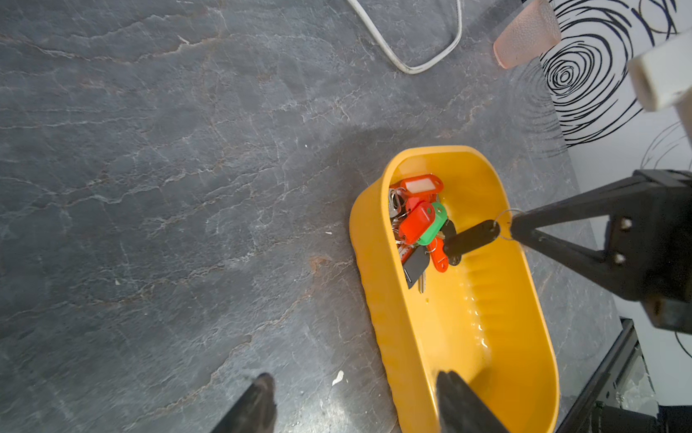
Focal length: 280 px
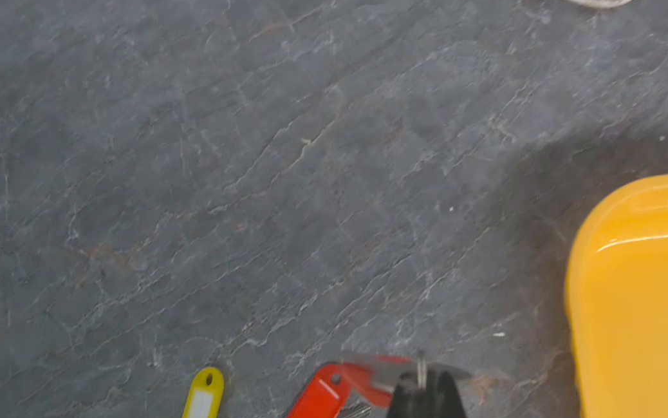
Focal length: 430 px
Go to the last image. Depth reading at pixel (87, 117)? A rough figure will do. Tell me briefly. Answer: The depth is 14 inches.
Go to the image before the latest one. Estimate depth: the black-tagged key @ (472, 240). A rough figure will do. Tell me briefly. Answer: 10 inches or so.
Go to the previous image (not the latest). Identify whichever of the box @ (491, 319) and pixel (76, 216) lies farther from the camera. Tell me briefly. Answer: The box @ (491, 319) is more distant.
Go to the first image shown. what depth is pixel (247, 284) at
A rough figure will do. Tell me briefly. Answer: It's roughly 8 inches from the lens.
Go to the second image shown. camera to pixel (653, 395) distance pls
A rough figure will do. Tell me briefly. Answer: Somewhere near 8 inches.
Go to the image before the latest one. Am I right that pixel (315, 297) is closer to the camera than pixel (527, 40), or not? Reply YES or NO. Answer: YES.
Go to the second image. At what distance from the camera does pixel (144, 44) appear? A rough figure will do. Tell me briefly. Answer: The camera is 14 inches from pixel (144, 44).
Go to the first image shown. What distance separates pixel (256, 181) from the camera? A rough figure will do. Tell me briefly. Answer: Approximately 8 inches.
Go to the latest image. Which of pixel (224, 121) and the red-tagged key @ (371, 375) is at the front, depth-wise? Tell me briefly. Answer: The red-tagged key @ (371, 375).
